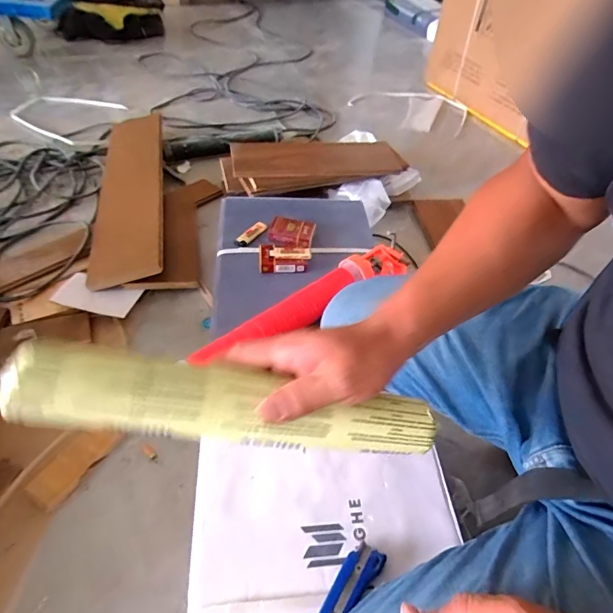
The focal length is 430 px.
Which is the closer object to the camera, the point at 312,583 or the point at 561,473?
the point at 561,473

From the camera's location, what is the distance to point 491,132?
5.641 feet

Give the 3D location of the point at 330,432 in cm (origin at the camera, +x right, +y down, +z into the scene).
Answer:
(1.9, 9.7, 32.5)

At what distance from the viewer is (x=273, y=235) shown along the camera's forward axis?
85.3 cm

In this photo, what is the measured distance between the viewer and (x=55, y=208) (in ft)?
3.801

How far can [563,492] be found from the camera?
1.231 ft

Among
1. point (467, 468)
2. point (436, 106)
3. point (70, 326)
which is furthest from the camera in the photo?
point (436, 106)

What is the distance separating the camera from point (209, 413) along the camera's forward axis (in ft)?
0.983

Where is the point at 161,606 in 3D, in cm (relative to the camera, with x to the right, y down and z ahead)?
(-19.5, 40.5, 57.6)

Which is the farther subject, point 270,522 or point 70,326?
point 70,326

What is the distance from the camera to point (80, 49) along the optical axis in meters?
2.091

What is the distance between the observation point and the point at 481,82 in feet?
5.727

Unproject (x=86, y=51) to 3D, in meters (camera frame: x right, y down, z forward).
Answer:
(-1.052, -1.221, 2.079)

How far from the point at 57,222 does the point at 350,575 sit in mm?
1088

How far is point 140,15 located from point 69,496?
8.066ft

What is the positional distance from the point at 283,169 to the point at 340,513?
868mm

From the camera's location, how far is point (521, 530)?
381 millimetres

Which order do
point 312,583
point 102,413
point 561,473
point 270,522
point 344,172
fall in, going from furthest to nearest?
1. point 344,172
2. point 270,522
3. point 312,583
4. point 561,473
5. point 102,413

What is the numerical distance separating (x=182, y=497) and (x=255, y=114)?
4.663 ft

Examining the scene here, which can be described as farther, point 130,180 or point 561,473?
point 130,180

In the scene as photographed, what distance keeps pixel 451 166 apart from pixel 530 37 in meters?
0.634

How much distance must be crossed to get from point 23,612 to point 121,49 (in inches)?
90.84

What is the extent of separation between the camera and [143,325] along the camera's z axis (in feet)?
2.936
